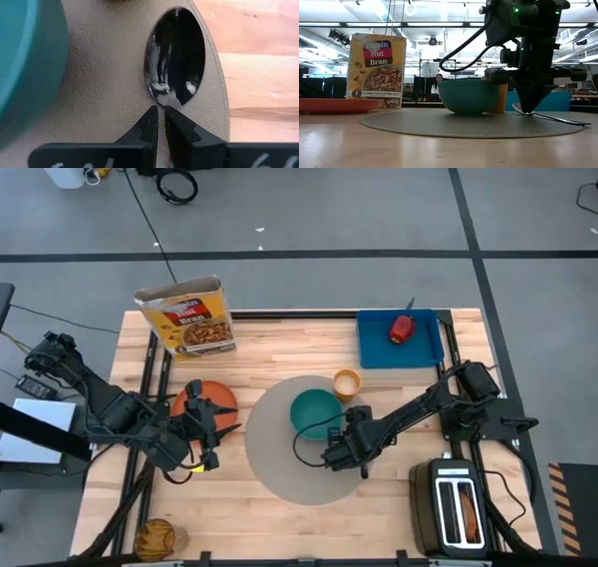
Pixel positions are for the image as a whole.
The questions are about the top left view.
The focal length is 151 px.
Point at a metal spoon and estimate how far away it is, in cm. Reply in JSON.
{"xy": [175, 55], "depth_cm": 11.0}
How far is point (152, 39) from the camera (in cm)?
10.8
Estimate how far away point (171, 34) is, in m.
0.109
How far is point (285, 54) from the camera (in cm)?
12.4
